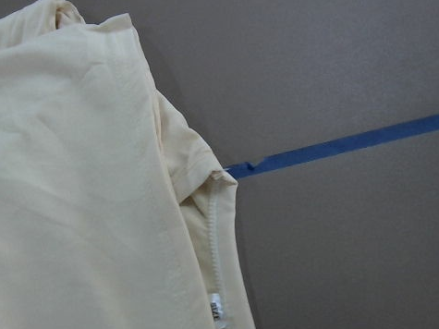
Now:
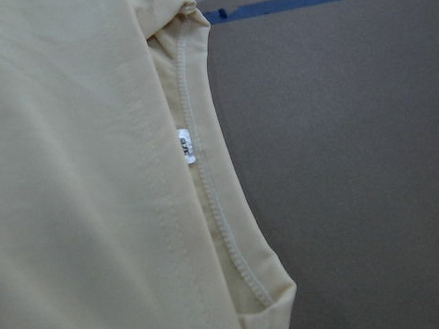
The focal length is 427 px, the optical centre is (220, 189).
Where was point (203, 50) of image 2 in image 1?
[232, 210]
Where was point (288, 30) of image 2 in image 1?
[308, 186]
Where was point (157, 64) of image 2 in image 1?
[191, 227]
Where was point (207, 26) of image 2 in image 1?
[235, 184]
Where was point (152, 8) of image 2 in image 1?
[185, 170]
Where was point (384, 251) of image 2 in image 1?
out of view
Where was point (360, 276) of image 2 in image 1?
out of view
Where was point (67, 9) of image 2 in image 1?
[115, 170]
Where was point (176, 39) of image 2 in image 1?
[207, 197]
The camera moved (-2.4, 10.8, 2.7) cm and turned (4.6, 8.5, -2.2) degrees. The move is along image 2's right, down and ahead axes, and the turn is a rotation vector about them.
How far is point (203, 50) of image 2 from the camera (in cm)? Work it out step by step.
Same point in image 1: (232, 210)
Lens distortion: small
Without the rotation = (232, 210) rotated by (-4.6, -8.5, 2.2) degrees = (167, 244)
Shift in y = 244 - 50 = 194 px
Pixels from centre = 244 - 189 = 55 px
Depth = (focal length × move down - pixels from centre × move ahead) / shift = (427 × 10.8 - 55 × 2.7) / 194 = (4611.6 - 148.5) / 194 = 4463.1 / 194 = 23.0 cm
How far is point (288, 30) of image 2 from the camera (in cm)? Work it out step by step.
Same point in image 1: (308, 186)
Lens distortion: small
Without the rotation = (308, 186) rotated by (-4.6, -8.5, 2.2) degrees = (243, 222)
Shift in y = 222 - 30 = 192 px
Pixels from centre = 222 - 189 = 33 px
Depth = (focal length × move down - pixels from centre × move ahead) / shift = (427 × 10.8 - 33 × 2.7) / 192 = (4611.6 - 89.1) / 192 = 4522.5 / 192 = 23.6 cm
